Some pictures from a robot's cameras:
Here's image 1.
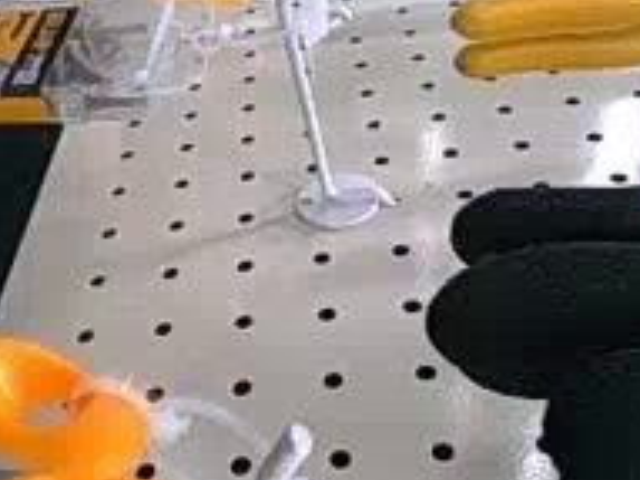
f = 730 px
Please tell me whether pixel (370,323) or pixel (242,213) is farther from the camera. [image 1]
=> Pixel (242,213).
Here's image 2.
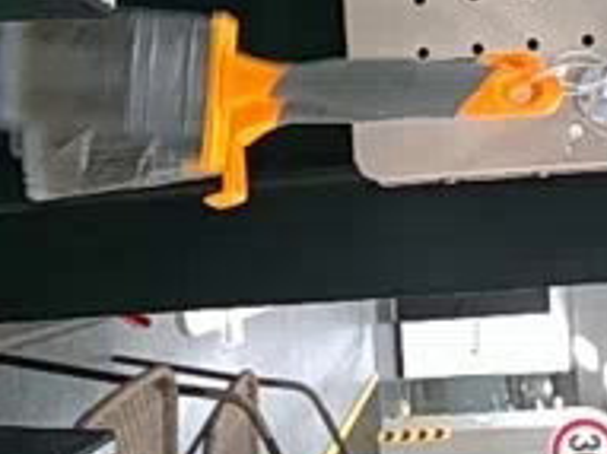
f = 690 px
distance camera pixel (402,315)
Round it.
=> 456cm.
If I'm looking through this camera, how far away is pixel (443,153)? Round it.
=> 36cm.
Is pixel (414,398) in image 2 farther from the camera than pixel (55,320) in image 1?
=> Yes.
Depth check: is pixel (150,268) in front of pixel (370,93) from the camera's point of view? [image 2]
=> No.
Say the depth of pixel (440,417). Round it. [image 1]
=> 22cm.
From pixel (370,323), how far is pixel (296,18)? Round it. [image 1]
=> 10cm.
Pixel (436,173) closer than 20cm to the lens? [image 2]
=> No.
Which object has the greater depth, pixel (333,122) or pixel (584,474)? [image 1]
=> Pixel (333,122).
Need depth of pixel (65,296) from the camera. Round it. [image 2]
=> 44cm.
